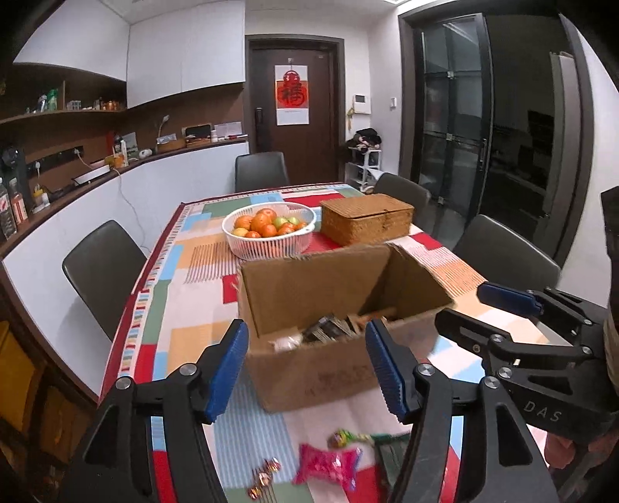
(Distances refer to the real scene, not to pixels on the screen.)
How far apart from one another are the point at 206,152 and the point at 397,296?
1.825 m

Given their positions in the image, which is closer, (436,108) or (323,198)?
(323,198)

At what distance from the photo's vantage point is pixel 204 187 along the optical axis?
175.3 cm

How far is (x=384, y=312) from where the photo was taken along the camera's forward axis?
362mm

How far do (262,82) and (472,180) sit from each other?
201.4cm

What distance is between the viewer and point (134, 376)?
11.26 inches

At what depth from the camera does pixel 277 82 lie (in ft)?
5.944

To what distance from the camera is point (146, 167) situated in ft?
4.868

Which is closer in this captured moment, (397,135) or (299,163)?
(397,135)

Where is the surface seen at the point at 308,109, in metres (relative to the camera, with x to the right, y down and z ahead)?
(0.016, -1.555, 2.044)

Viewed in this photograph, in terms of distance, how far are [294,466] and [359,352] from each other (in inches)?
6.58

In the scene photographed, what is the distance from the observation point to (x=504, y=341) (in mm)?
79

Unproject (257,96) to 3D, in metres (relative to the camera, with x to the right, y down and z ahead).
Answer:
(-0.476, -1.609, 1.845)

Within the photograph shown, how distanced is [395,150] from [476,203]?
89.4cm

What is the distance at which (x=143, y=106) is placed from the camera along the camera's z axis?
1346mm

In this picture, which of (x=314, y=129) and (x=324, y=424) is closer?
(x=324, y=424)

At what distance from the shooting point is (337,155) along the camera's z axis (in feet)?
7.432

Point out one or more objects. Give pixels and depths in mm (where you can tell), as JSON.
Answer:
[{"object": "dark brown snack pack", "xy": [329, 329], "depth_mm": 350}, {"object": "green-yellow candy", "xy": [342, 439], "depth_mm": 217}, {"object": "woven lidded box", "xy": [367, 222], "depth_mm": 589}, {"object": "pink packet", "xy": [329, 466], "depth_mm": 184}, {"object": "white packet", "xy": [286, 342]}, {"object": "open cardboard box", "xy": [332, 371], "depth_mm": 224}]
